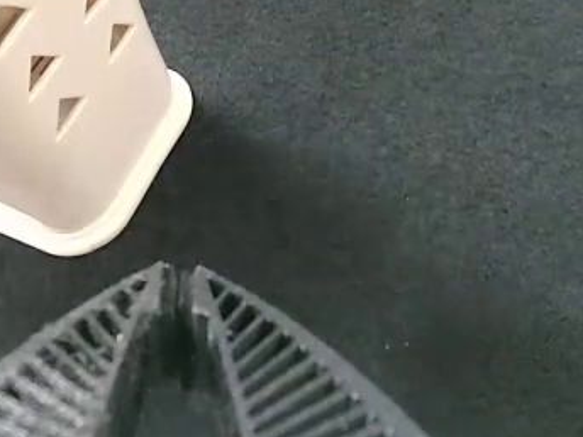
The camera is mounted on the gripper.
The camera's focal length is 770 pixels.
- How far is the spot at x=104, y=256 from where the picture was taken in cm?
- 20.5 cm
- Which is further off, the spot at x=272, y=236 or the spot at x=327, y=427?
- the spot at x=272, y=236
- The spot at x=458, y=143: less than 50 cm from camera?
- yes
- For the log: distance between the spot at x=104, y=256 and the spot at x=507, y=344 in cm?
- 10.3 cm
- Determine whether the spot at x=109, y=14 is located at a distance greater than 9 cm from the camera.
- yes
